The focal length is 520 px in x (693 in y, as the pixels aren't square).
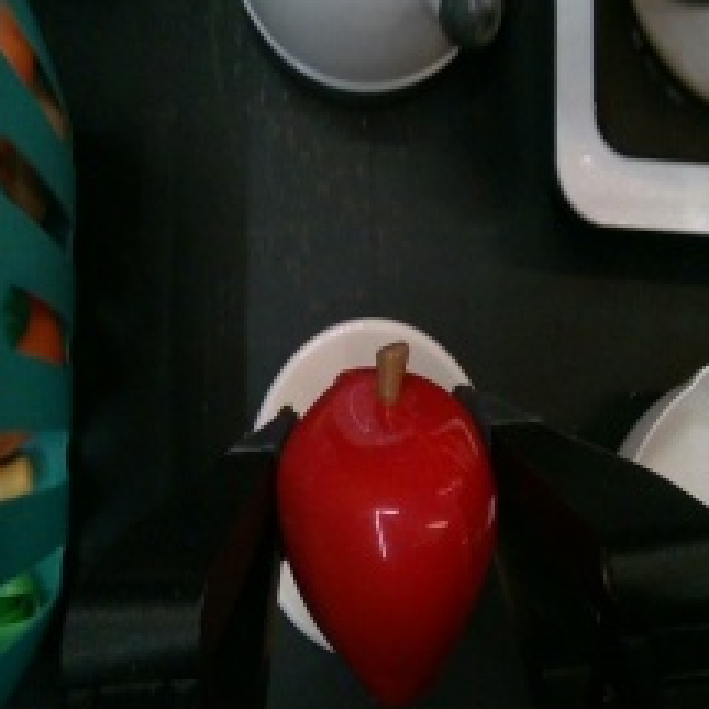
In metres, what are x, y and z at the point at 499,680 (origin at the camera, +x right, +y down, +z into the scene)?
(0.060, 0.101, 0.213)

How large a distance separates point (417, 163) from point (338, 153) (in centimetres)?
3.4

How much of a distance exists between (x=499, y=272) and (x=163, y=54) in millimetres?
163

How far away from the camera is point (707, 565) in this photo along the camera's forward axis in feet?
0.234

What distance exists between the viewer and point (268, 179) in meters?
0.222

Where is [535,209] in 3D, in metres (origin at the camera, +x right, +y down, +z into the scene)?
(0.078, -0.047, 0.219)

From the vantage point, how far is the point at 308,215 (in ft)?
0.727

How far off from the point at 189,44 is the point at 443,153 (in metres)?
0.117

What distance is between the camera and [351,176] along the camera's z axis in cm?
22.2

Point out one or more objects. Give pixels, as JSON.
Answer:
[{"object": "small white plate", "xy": [314, 377]}, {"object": "red apple", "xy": [384, 558]}]

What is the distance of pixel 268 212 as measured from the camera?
0.222 meters

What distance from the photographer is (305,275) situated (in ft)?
0.724

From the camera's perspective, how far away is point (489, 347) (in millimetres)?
217

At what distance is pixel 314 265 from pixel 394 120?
59mm

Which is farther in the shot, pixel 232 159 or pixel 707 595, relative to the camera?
pixel 232 159

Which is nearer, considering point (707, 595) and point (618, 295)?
point (707, 595)

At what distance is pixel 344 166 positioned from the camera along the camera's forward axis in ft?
0.728
